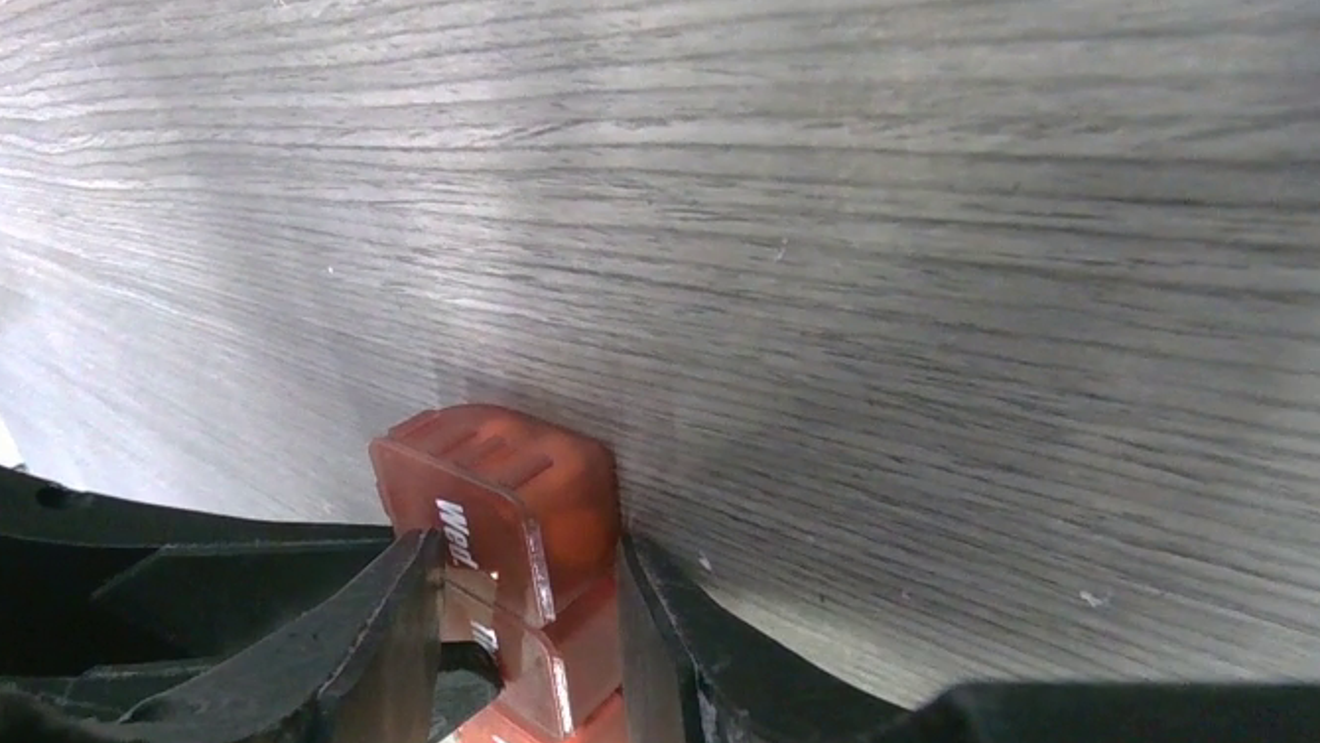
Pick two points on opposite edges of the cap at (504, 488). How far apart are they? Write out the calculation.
True span: about 3.0 cm
Edges: (450, 561), (553, 424)
Span in the image = sqrt((553 - 450)^2 + (561 - 424)^2) = 171 px
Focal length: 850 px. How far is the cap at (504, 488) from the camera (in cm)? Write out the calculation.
Distance from the camera = focal length * true span / span in the image = 850 * 3.0 / 171 = 14.9 cm
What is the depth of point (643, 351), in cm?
12.7
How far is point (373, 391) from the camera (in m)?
0.192
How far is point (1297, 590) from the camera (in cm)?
8.1
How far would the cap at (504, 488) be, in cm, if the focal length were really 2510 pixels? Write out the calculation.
Distance from the camera = focal length * true span / span in the image = 2510 * 3.0 / 171 = 44.0 cm
